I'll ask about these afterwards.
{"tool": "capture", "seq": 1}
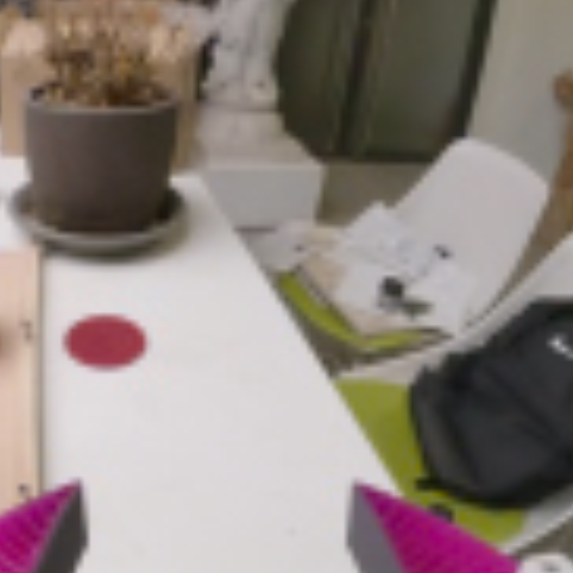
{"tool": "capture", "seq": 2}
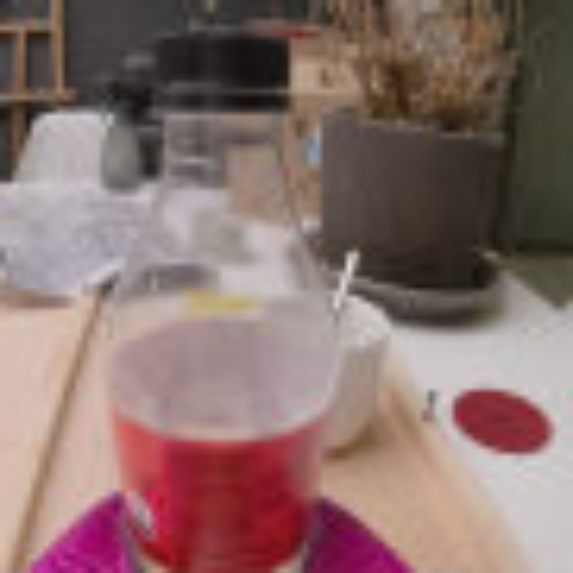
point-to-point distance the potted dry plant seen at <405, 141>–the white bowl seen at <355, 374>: 29.0 cm
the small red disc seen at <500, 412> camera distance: 43.5 cm
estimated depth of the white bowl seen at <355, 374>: 33.7 cm
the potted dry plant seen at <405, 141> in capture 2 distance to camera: 53.2 cm
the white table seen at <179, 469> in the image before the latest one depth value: 45.3 cm
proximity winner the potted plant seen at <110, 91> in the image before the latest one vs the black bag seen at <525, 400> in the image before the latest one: the potted plant
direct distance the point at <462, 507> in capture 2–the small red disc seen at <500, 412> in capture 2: 14.7 cm
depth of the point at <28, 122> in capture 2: 227.4 cm
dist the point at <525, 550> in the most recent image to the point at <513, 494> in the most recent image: 5.5 cm
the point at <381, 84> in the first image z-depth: 345.6 cm
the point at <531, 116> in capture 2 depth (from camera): 315.1 cm
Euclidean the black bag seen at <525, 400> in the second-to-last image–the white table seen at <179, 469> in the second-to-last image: 63.7 cm
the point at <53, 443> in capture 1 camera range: 44.4 cm
